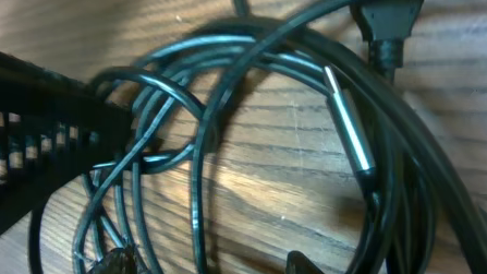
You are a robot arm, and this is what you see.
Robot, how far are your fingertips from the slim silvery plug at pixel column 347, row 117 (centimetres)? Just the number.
5.5
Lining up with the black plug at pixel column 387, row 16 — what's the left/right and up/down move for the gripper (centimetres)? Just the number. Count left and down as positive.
(-4.4, -6.2)
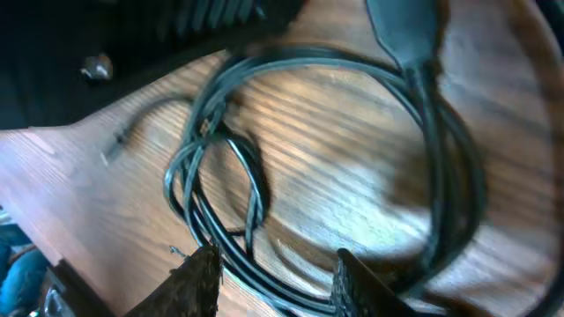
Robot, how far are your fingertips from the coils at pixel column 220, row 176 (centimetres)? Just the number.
7.3
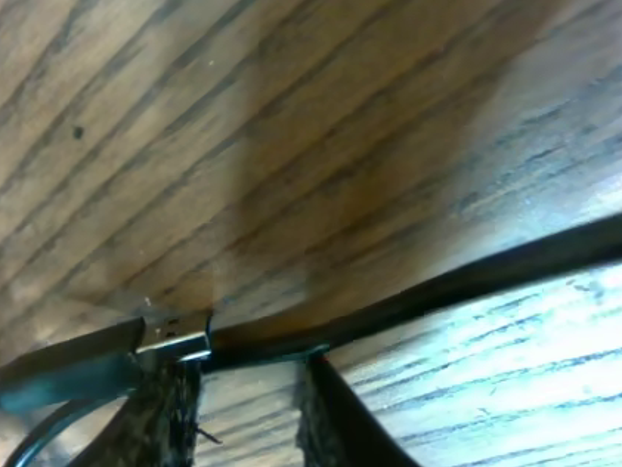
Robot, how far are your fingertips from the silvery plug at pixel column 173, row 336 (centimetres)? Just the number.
1.8
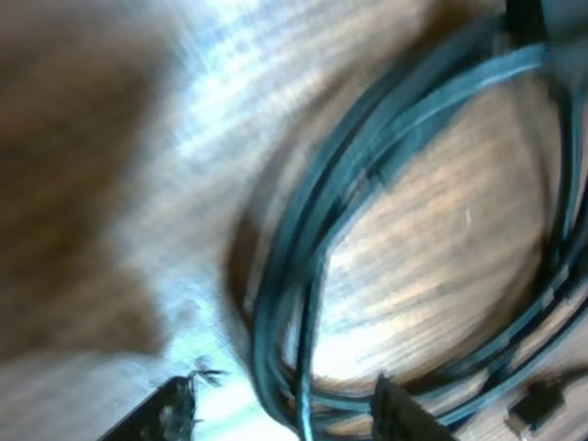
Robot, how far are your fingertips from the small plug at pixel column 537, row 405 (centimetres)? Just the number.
13.9
